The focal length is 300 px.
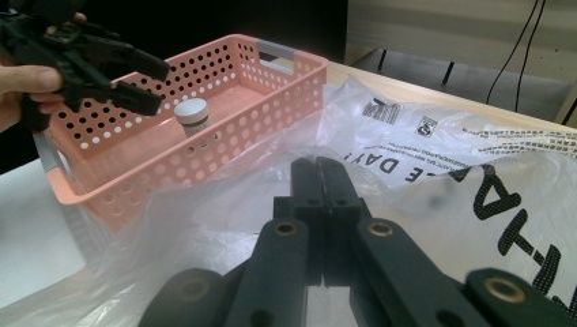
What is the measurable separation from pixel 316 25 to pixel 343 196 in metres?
1.22

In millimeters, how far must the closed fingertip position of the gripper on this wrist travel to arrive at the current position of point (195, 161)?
193

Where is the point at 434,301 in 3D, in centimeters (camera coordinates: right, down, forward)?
(2.4, 2.3, 4.9)

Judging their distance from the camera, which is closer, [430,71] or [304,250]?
[304,250]

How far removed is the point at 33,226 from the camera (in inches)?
12.87

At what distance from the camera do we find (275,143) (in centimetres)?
32.9

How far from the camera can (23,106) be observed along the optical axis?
0.28m

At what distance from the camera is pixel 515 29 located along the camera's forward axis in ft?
3.68

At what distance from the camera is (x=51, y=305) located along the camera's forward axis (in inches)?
9.78

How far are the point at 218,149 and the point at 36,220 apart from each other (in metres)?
0.24

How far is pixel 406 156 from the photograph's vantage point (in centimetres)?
28.3

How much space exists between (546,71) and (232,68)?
129.2cm

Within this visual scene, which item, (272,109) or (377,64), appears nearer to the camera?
(272,109)

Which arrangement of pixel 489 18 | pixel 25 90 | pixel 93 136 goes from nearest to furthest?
pixel 25 90 → pixel 93 136 → pixel 489 18

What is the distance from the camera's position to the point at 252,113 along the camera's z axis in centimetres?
30.3

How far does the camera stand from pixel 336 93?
0.34m

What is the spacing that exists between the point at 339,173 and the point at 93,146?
411 mm

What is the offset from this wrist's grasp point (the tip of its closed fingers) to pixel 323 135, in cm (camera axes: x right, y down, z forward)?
(3.0, -3.7, 21.2)

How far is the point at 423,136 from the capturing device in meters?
0.29

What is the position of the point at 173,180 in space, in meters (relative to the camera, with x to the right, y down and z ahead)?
(-0.105, 0.016, 0.271)

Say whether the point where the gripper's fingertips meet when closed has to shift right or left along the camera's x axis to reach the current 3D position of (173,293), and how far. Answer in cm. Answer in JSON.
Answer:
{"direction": "left", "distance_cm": 3.0}

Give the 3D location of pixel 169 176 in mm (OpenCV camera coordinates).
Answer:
(-107, 12, 266)

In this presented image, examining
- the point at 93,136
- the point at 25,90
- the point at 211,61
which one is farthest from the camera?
the point at 211,61

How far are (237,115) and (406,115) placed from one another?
171 millimetres

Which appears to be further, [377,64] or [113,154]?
[377,64]

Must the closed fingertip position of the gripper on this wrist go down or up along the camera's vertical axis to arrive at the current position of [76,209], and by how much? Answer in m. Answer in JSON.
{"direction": "down", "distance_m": 0.046}

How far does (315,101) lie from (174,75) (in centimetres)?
21.9
